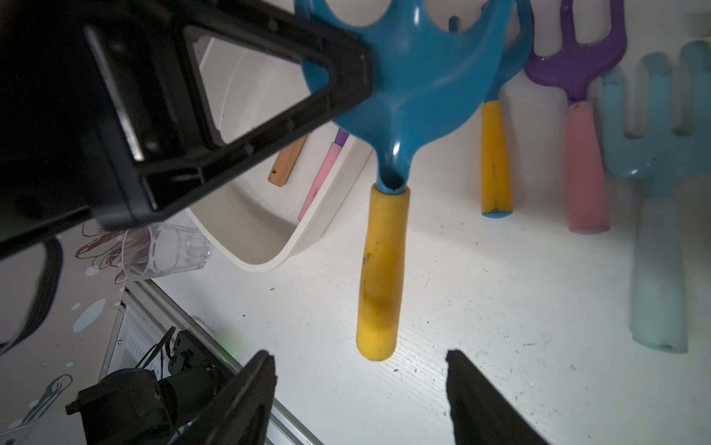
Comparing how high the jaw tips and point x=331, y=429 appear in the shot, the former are higher.
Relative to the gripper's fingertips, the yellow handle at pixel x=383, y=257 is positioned 1.2 centimeters right, 2.8 centimeters up and 2.6 centimeters forward.
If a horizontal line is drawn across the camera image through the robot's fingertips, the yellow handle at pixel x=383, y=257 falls above it.
